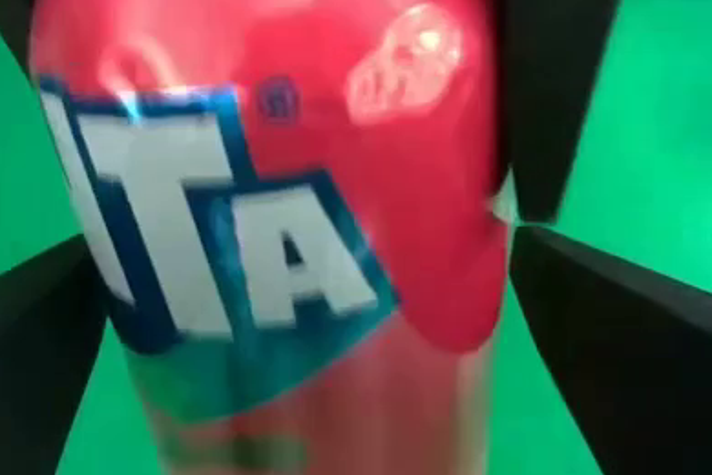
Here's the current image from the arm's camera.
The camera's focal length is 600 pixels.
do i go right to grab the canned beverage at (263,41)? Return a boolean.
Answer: False
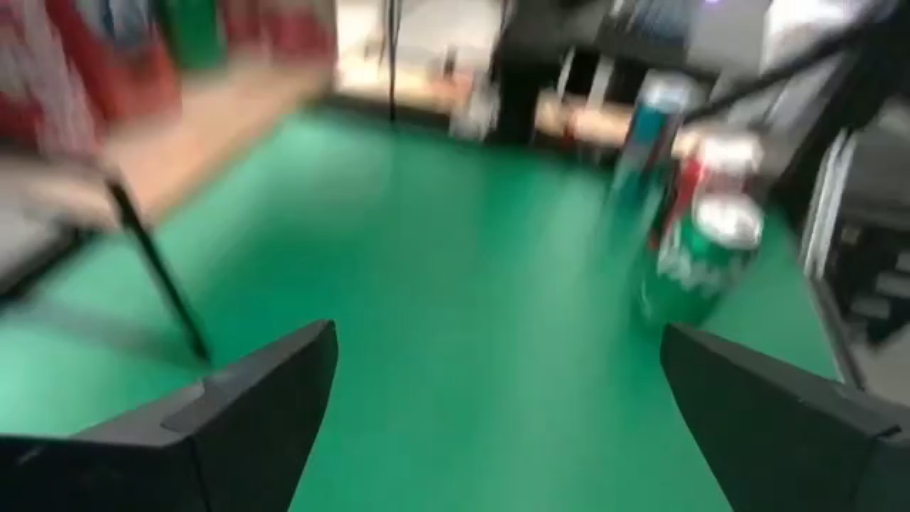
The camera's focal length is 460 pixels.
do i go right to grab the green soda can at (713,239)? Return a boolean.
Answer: True
